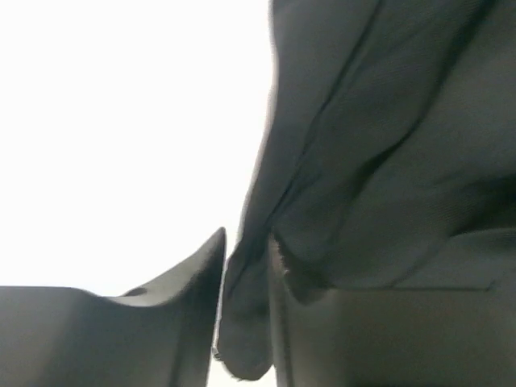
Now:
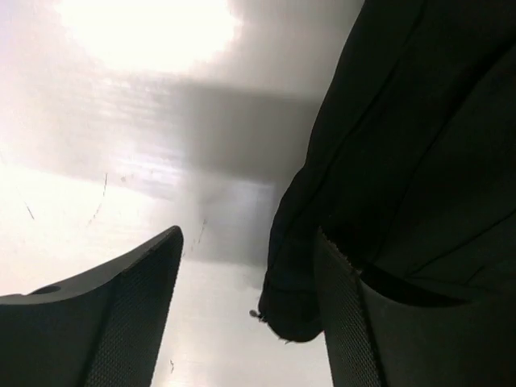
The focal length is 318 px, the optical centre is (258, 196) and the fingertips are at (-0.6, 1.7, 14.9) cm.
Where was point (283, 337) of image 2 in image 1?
[236, 375]
